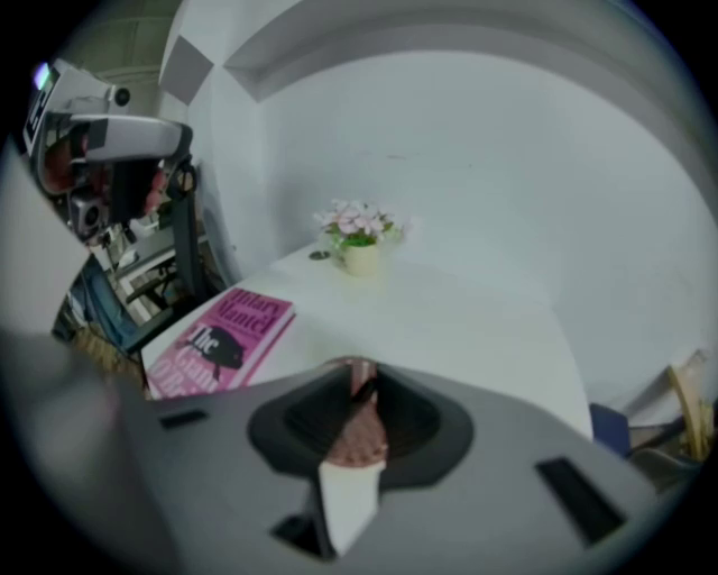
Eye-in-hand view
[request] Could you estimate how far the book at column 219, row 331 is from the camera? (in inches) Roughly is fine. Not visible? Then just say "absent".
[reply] 9
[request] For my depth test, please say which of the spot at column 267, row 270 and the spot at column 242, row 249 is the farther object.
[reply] spot at column 242, row 249
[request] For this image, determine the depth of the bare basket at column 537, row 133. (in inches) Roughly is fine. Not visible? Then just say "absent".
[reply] absent
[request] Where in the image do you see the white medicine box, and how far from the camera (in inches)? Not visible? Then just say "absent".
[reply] absent
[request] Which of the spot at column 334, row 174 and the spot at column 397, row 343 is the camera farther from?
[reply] spot at column 334, row 174
